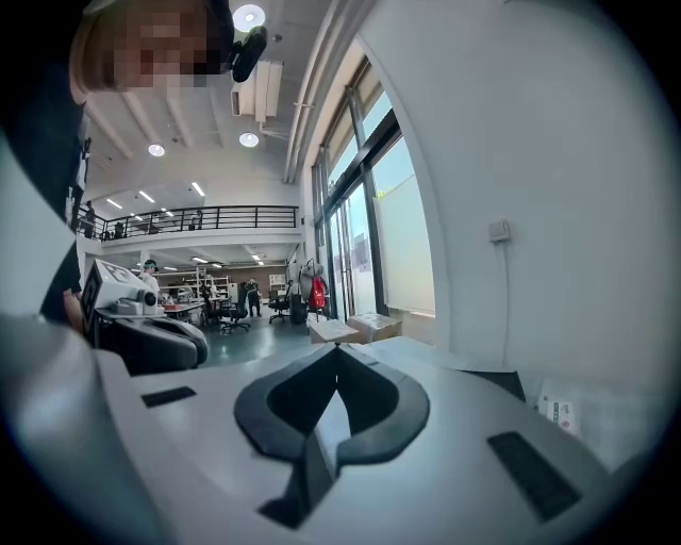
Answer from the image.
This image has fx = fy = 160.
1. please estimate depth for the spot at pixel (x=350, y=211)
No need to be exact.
Approximately 249 centimetres.
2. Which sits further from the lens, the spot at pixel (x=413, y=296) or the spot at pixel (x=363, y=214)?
The spot at pixel (x=363, y=214) is further.
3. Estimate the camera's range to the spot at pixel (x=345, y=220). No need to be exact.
The spot at pixel (x=345, y=220) sits about 266 centimetres away.
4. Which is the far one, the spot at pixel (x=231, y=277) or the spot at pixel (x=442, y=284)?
the spot at pixel (x=231, y=277)
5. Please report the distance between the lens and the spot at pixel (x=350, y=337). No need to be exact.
About 114 centimetres from the camera.
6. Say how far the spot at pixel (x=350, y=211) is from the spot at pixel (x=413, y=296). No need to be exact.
Just about 167 centimetres.
